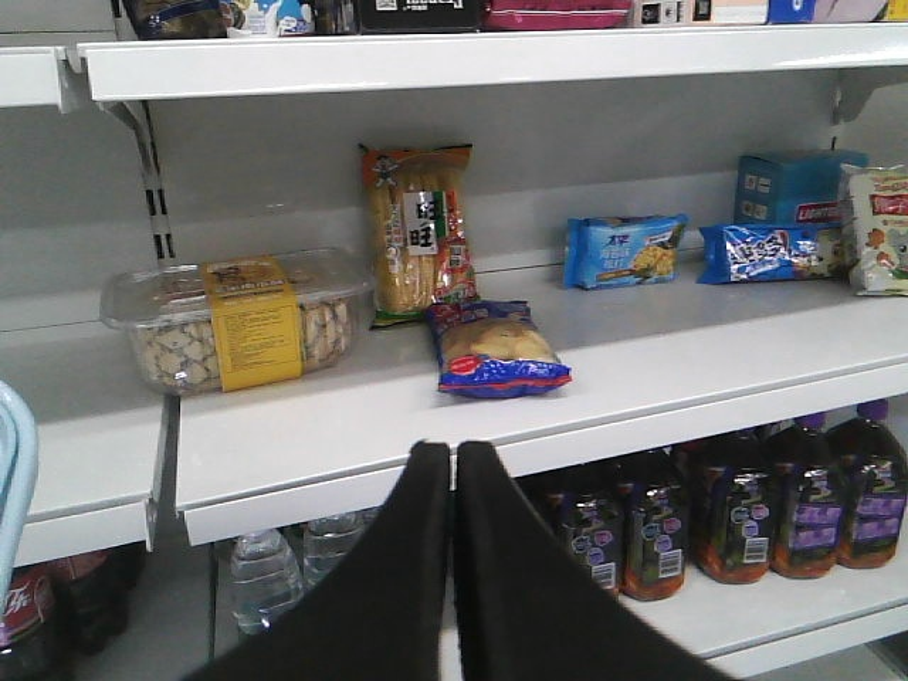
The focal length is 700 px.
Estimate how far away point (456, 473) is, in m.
0.107
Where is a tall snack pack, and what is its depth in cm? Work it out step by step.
Pixel: (805, 468)
Opposite edges: (779, 497), (843, 494)
Apparent size = √((843 - 779)² + (497 - 494)²) = 64 px
True size ≈ 7.6 cm
Depth = focal length × true size / apparent size = 700 × 7.6 / 64 = 83.1 cm
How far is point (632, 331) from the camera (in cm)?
75.6
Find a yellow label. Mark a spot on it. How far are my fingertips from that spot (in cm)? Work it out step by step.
Where the fingertips would meet: at (450, 495), depth ≈ 12.0 cm
Yellow label: at (250, 294), depth ≈ 62.9 cm
Ahead = object depth - fingertip depth = 62.9 - 12.0 = 50.9 cm
Right of the fingertips ≈ -17.8 cm
Down from the fingertips ≈ -5.3 cm
Total distance = √(ahead² + right² + down²) = √(50.9² + (-17.8)² + (-5.3)²) = 54.2 cm
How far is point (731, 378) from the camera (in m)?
0.648
